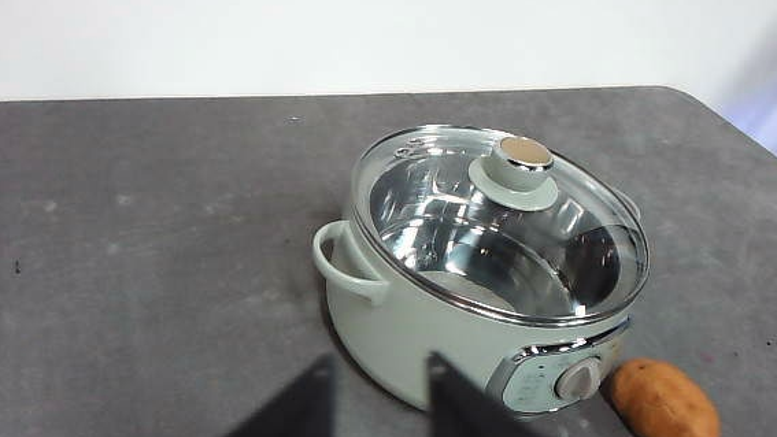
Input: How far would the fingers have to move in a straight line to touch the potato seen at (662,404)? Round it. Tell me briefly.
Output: The potato seen at (662,404) lies roughly 0.43 m from the fingertips.
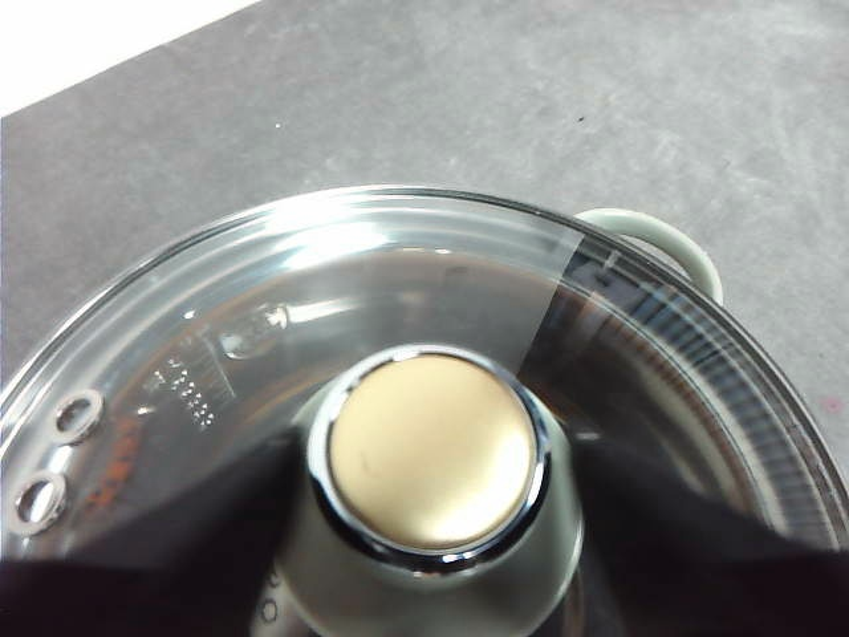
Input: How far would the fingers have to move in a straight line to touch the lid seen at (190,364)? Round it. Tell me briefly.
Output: The lid seen at (190,364) lies roughly 0.10 m from the fingertips.
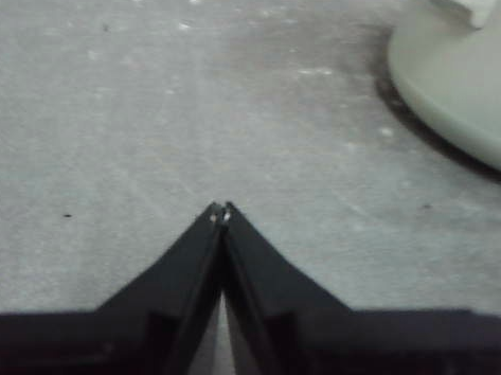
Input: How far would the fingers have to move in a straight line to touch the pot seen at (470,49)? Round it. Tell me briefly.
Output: The pot seen at (470,49) lies roughly 0.24 m from the fingertips.
